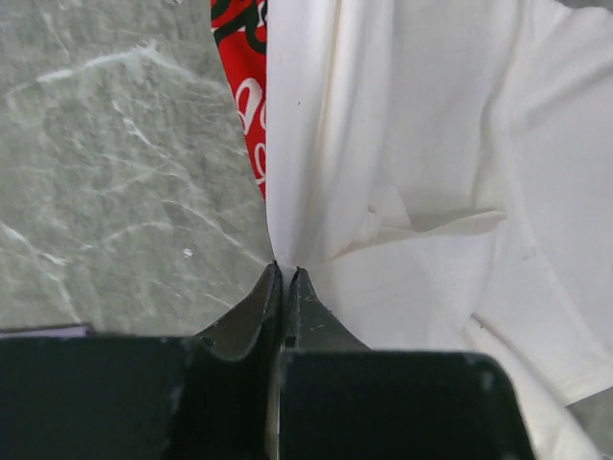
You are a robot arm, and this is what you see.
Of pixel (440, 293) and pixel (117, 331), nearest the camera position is pixel (440, 293).
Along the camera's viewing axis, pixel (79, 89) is 27.6 centimeters out.
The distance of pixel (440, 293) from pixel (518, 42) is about 15.5 centimeters.
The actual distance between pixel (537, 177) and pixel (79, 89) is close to 32.2 centimeters.
